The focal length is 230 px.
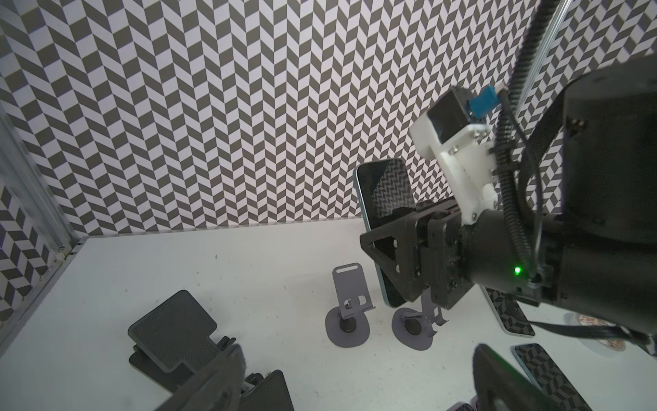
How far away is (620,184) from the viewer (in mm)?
92

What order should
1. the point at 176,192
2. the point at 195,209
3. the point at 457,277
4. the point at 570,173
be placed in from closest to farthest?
the point at 570,173 < the point at 457,277 < the point at 176,192 < the point at 195,209

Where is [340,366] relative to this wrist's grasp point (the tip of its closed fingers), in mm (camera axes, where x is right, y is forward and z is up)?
(-20, 279, -167)

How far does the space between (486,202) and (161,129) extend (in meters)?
0.592

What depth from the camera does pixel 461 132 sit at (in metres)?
0.163

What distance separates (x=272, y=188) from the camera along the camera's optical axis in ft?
2.041

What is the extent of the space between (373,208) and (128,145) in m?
0.540

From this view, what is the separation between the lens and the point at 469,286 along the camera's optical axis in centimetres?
18.8

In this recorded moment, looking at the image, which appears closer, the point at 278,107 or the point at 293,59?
the point at 293,59

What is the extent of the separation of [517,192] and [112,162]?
679mm

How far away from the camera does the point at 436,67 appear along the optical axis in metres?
0.609

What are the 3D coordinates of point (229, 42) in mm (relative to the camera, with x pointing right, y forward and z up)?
(-231, 431, 316)

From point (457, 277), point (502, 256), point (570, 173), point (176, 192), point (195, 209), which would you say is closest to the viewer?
point (570, 173)

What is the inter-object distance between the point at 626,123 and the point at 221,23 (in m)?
0.557

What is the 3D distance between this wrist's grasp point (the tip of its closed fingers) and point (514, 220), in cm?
12.3

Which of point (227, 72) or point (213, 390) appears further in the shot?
point (227, 72)

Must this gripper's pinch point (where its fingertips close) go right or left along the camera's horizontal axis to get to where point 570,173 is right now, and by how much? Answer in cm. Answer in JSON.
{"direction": "right", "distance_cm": 10.2}

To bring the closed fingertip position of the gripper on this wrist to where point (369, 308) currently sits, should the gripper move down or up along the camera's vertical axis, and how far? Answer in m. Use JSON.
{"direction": "down", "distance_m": 0.082}

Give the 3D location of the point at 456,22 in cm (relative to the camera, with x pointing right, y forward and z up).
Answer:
(25.3, 56.4, 46.0)

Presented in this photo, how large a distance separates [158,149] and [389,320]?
58.0 centimetres

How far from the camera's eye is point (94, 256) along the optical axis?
0.459 metres

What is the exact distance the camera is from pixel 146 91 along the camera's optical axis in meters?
0.427

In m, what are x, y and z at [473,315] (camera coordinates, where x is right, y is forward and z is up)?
(0.261, 0.504, -0.187)

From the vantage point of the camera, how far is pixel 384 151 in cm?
69.1

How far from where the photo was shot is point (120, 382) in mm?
309

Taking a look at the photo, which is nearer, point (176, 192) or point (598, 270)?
point (598, 270)

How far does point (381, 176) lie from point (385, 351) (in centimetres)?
30.6
